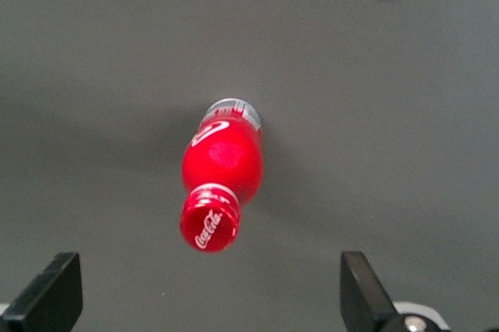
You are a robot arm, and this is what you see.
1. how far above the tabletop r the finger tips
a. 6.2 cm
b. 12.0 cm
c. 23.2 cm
c
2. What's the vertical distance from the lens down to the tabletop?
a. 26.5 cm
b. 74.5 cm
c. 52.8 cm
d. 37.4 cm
d
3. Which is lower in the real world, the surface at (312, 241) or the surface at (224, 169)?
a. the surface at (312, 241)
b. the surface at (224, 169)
a
